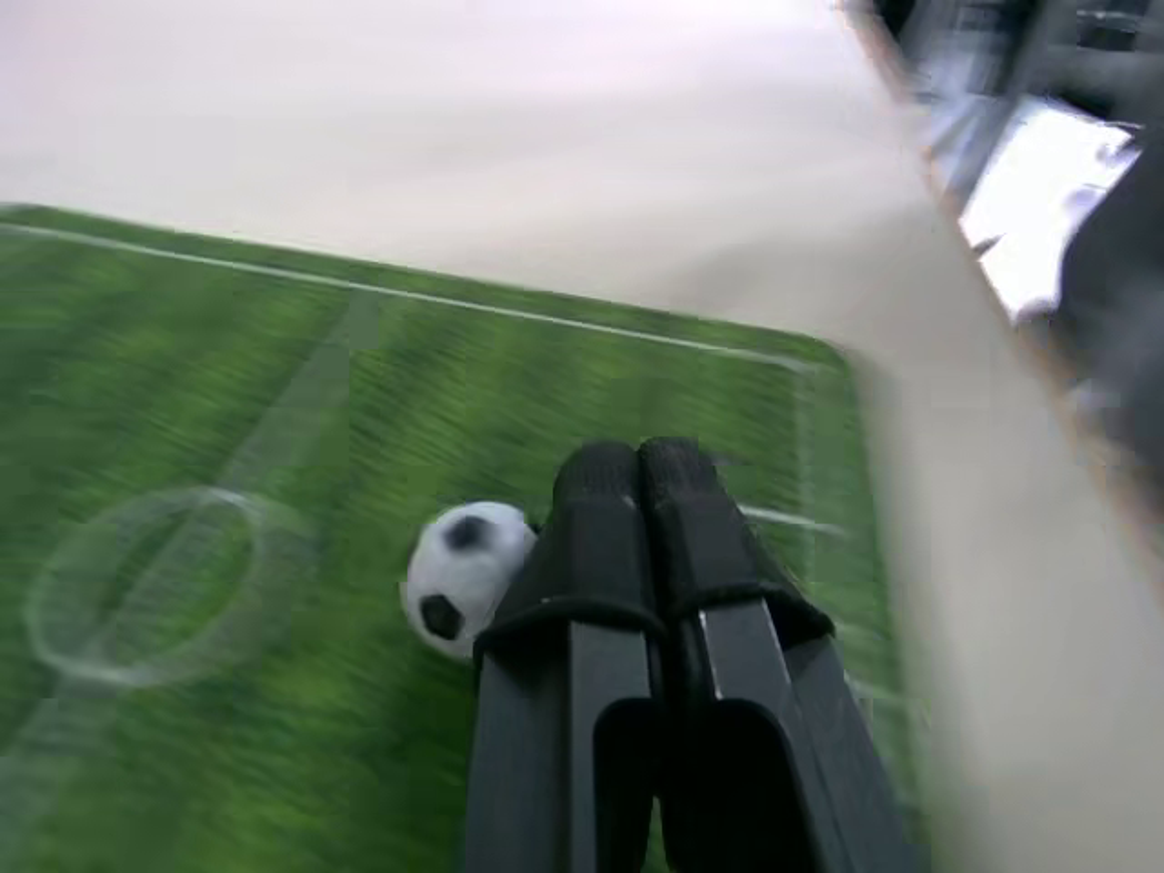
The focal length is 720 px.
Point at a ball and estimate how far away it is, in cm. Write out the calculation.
Pixel: (470, 553)
Endpoints: (422, 637), (496, 504)
Span in pixels = √((496 - 422)² + (637 - 504)²) = 152 px
True span ≈ 2.2 cm
Distance = focal length × true span / span in pixels = 720 × 2.2 / 152 = 10.4 cm
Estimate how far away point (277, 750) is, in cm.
10.5
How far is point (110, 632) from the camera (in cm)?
11.9
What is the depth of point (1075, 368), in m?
0.190
